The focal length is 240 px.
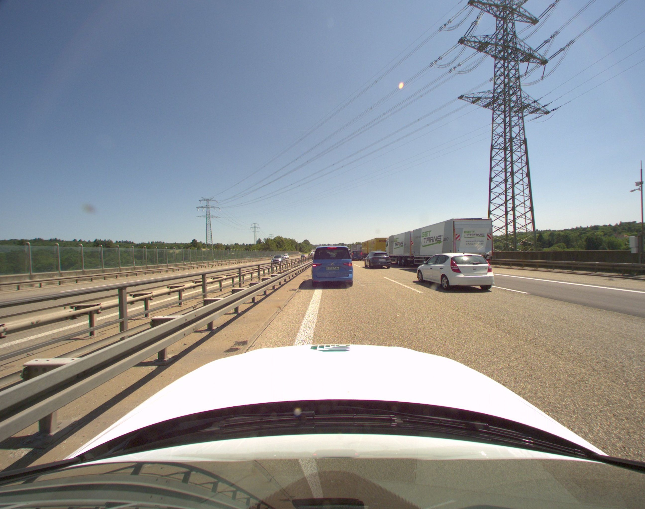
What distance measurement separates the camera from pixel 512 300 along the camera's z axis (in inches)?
288

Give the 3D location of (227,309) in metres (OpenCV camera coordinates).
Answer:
(-1.92, 1.07, 4.65)

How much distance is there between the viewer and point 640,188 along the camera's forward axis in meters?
12.7

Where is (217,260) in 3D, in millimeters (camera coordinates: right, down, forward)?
(-23325, 1631, 51366)

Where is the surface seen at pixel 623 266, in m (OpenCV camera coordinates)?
(15.75, 0.72, 12.80)

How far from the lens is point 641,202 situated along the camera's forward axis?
41.5 feet

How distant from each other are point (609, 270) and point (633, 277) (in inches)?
120

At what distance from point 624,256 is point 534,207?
48740 mm

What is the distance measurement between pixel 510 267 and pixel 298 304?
71.0 ft

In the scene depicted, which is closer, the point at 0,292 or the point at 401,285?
the point at 401,285

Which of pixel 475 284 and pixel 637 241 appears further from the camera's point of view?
pixel 637 241

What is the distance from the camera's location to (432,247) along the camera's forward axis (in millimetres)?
18907

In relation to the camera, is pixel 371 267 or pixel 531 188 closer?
pixel 371 267

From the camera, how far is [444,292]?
30.1 ft

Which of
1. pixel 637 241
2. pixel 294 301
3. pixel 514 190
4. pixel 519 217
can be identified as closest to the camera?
pixel 294 301

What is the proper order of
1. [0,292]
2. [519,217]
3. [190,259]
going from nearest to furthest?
1. [0,292]
2. [190,259]
3. [519,217]

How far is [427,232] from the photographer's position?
19.6m

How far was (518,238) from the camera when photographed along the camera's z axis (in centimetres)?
5041

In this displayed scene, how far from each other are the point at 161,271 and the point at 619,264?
44.4 meters

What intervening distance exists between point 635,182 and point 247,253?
7080cm

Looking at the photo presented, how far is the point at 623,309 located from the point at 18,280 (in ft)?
109

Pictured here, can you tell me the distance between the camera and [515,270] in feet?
60.5

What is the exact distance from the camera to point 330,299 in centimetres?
803
